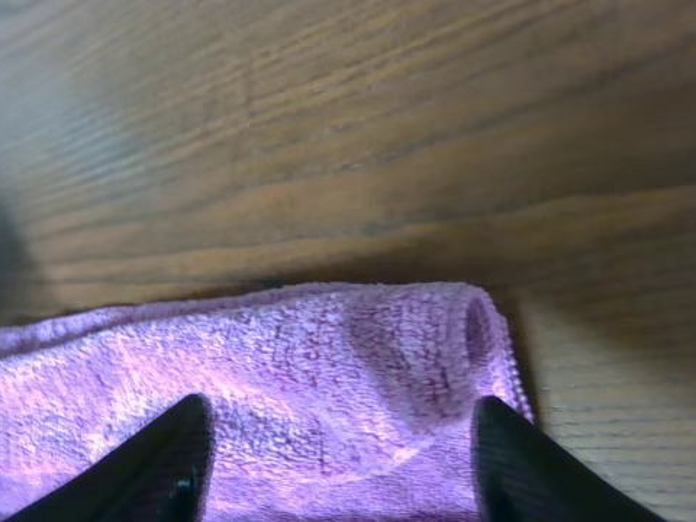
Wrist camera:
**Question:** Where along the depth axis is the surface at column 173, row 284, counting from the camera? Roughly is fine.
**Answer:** 21cm

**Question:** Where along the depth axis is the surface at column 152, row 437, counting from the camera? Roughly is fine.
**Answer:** 7cm

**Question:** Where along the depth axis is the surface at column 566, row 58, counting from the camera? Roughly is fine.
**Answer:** 15cm

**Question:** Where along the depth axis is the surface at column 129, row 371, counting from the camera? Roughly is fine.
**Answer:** 19cm

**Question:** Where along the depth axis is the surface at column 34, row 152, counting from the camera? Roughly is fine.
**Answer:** 28cm

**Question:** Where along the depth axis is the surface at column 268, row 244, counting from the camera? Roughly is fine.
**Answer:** 19cm

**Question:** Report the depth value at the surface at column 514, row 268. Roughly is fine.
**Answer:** 15cm

